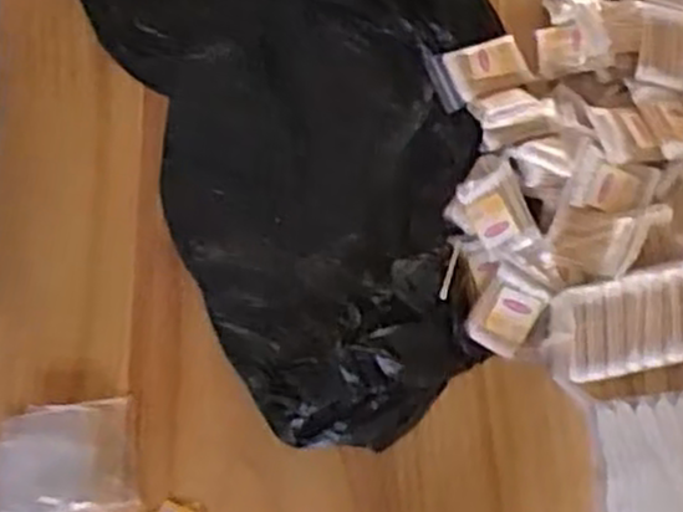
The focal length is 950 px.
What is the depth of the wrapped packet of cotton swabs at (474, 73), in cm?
93.7
